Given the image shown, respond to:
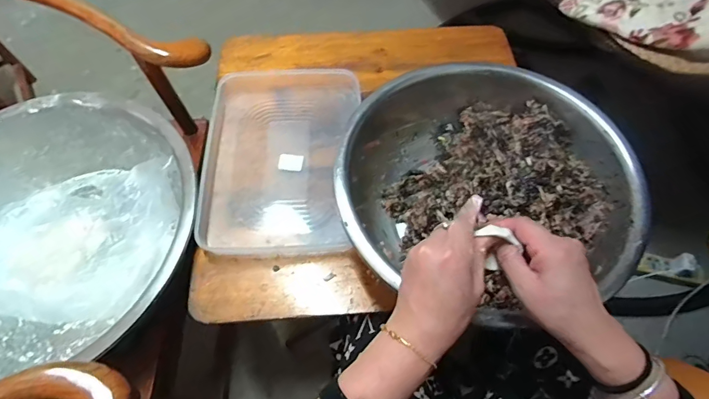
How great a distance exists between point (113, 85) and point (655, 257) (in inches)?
74.47

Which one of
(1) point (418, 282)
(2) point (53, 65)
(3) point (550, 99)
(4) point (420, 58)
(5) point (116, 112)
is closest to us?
(1) point (418, 282)

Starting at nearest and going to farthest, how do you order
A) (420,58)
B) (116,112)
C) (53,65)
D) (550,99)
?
(550,99), (116,112), (420,58), (53,65)

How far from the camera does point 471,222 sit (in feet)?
1.214

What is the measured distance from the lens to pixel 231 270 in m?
0.611

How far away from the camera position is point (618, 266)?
0.479 m

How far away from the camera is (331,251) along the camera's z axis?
626mm

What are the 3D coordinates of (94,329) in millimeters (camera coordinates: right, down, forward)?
(-425, 213, 682)

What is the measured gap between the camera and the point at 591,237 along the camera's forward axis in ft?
1.866

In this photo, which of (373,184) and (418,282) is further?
(373,184)

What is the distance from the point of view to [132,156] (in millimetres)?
799

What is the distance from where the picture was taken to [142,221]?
717 millimetres

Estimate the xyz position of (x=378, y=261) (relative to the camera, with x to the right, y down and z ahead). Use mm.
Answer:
(28, 72, 484)

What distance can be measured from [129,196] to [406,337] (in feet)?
1.960

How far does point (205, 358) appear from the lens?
94.5 centimetres

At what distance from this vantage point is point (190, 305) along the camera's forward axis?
0.590 meters

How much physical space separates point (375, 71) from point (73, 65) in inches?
55.21

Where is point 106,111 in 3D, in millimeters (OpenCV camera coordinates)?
(-437, -154, 733)

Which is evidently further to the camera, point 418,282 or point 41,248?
point 41,248

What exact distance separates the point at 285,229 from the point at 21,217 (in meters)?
0.469

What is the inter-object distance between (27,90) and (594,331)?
5.990 feet

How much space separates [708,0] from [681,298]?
0.691 meters
